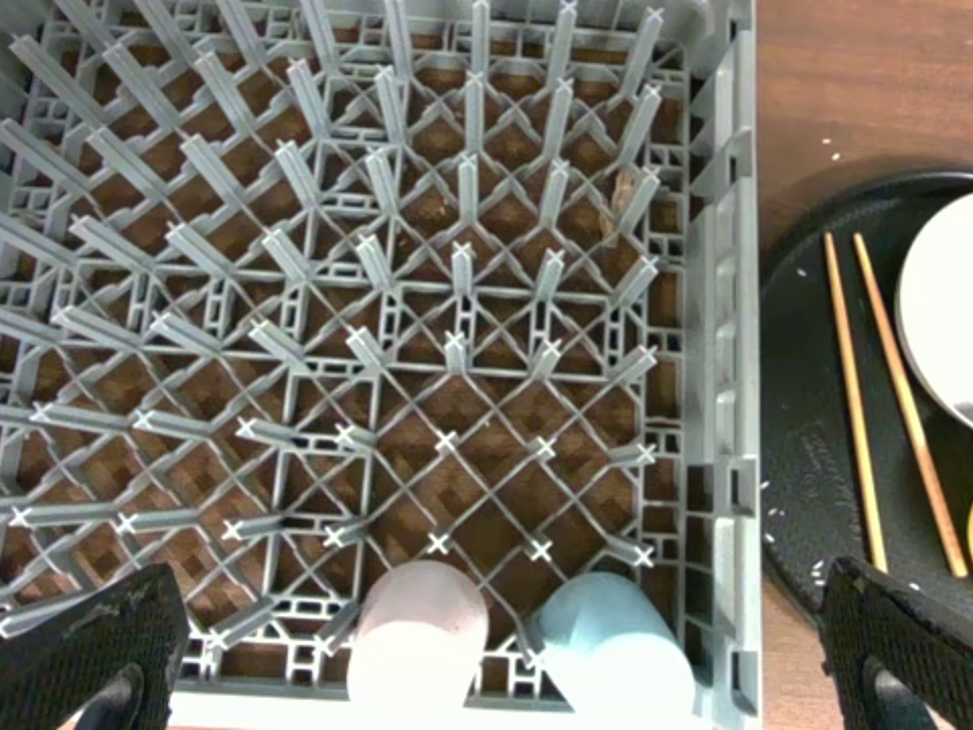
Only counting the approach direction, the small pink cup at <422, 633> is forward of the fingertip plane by 13.1 cm.
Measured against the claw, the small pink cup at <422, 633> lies left.
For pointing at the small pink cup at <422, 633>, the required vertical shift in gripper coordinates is down.
